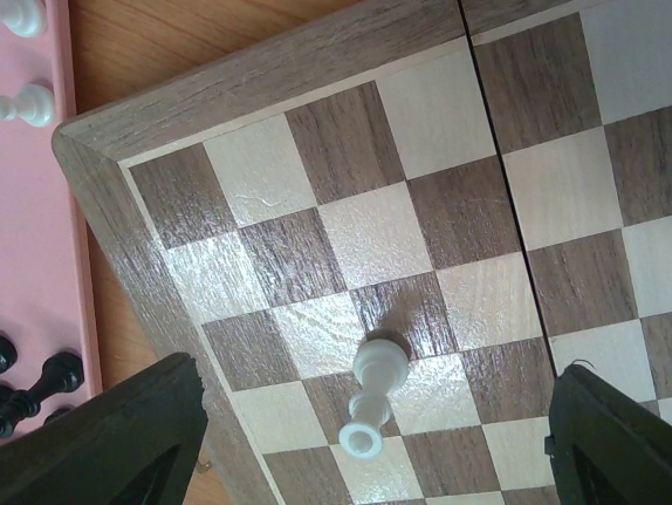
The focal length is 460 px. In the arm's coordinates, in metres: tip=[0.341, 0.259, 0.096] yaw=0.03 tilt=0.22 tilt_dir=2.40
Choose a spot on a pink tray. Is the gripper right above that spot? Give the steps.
Pink tray: at (45, 281)
Spot straight below the gripper: (409, 276)
Offset right in the picture ≈ -0.165 m
Offset up in the picture ≈ -0.024 m
Picture right, in the arm's axes = (cos(yaw), sin(yaw)) = (cos(0.03), sin(0.03)) = (1.000, 0.030)
Picture up, in the arm's axes = (-sin(yaw), cos(yaw)) = (-0.030, 1.000)
Move = offset right × picture right + offset up × picture up = -0.165 × (1.000, 0.030) + (-0.024) × (-0.030, 1.000) = (-0.164, -0.029) m
Target = tip + move = (0.341, 0.259) + (-0.164, -0.029) = (0.177, 0.230) m
Length of the move = √((-0.164)² + (-0.029)²) = 0.167 m
Lined up (within 0.02 m)? 0.167 ≥ 0.02, so no
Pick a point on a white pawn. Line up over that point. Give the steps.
White pawn: at (32, 106)
Spot straight below the gripper: (409, 276)
Offset right in the picture ≈ -0.142 m
Offset up in the picture ≈ 0.052 m
Picture right, in the arm's axes = (cos(yaw), sin(yaw)) = (cos(0.03), sin(0.03)) = (1.000, 0.030)
Picture up, in the arm's axes = (-sin(yaw), cos(yaw)) = (-0.030, 1.000)
Move = offset right × picture right + offset up × picture up = -0.142 × (1.000, 0.030) + 0.052 × (-0.030, 1.000) = (-0.144, 0.048) m
Target = tip + move = (0.341, 0.259) + (-0.144, 0.048) = (0.197, 0.307) m
Length of the move = √((-0.144)² + 0.048²) = 0.152 m
Lined up before the move (within 0.02 m)? 0.152 ≥ 0.02, so no
